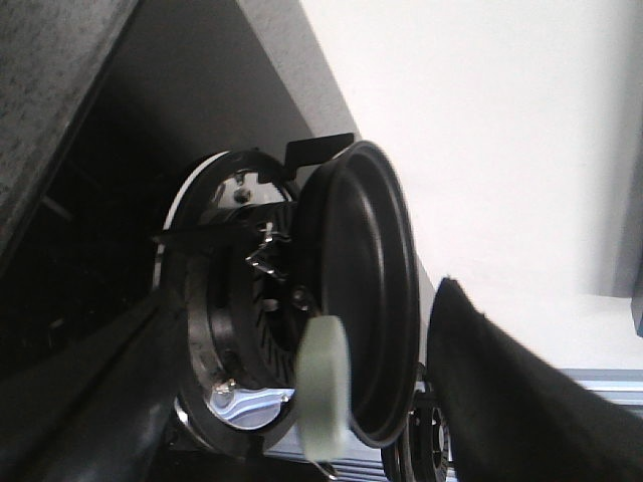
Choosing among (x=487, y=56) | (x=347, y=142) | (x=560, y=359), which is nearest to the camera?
(x=347, y=142)

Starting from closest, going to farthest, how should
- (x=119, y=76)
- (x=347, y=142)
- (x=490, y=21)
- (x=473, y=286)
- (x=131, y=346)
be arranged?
1. (x=131, y=346)
2. (x=119, y=76)
3. (x=347, y=142)
4. (x=490, y=21)
5. (x=473, y=286)

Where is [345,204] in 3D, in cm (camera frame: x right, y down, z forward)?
(1.4, -1.0, 29.3)

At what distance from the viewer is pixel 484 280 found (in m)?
0.84

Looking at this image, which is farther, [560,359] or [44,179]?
[560,359]

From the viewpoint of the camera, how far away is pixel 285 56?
15.48 inches

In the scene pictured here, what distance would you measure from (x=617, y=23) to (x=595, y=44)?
2.2 centimetres

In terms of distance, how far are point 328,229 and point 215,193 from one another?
0.251 feet

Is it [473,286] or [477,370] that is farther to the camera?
[473,286]

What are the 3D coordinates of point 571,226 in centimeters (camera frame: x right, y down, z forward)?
(33.3, 0.8, 66.7)

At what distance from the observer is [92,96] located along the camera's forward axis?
0.694 feet

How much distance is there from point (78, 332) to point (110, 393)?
0.13 meters

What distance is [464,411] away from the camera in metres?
0.10

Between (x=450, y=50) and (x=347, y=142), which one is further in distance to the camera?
(x=450, y=50)

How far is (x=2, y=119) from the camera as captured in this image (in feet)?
0.57

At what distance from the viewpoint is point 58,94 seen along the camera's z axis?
0.645 ft

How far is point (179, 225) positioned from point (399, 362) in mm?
174

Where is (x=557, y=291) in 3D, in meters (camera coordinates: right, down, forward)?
(0.397, 0.120, 0.844)

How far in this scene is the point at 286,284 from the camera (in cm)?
22.5

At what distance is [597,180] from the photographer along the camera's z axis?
0.58m

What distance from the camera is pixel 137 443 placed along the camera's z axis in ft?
0.29

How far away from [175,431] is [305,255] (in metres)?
0.11

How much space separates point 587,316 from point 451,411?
0.95 m
